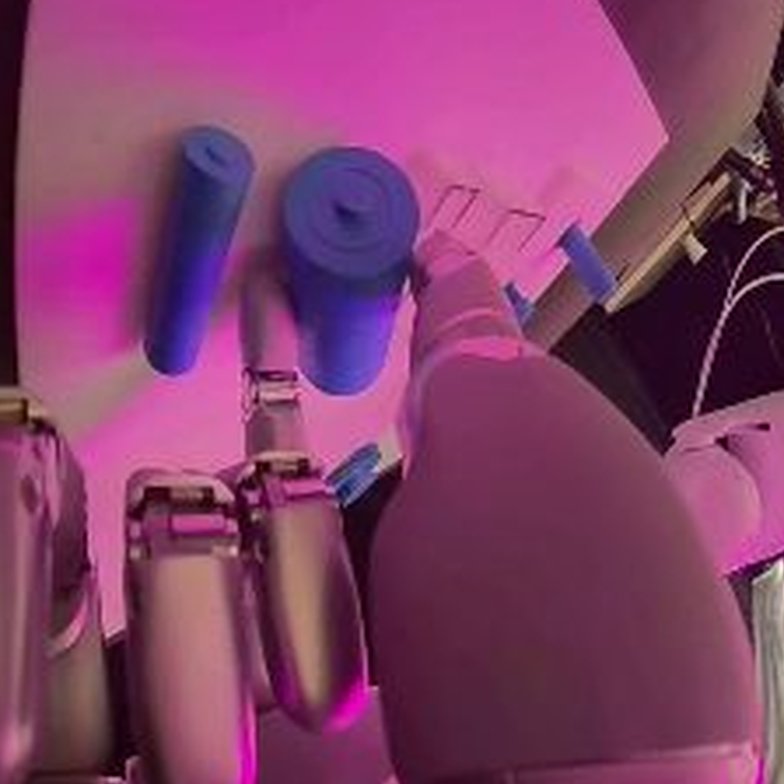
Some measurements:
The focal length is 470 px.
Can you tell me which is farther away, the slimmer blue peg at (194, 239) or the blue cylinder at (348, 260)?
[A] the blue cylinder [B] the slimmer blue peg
A
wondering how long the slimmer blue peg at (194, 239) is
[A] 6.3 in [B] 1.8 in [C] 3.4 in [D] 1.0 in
B
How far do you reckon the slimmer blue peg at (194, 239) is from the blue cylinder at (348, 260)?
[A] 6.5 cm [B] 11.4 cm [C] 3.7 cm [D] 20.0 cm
C
